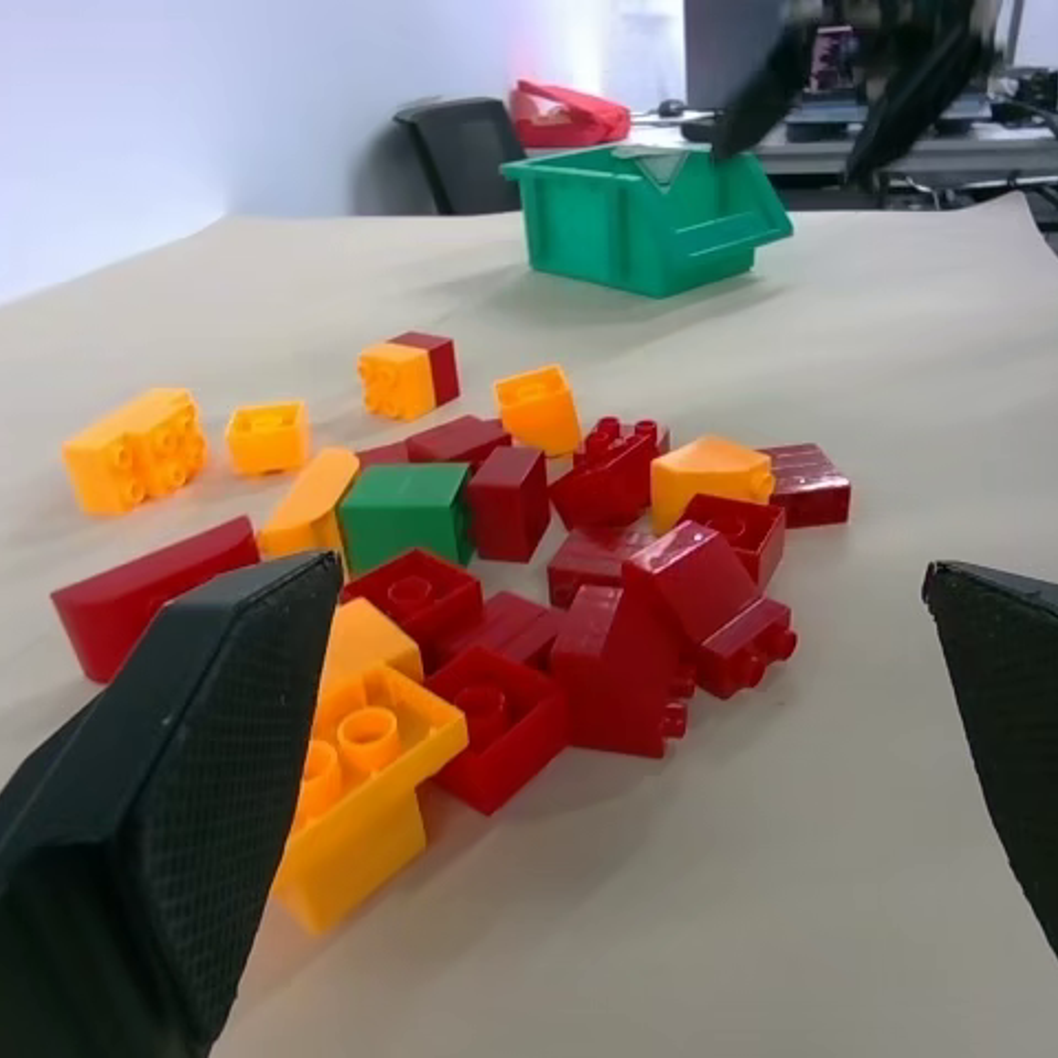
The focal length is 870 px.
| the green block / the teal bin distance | 33.7 cm. |
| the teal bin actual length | 18.1 cm. |
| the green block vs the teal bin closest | The green block. |
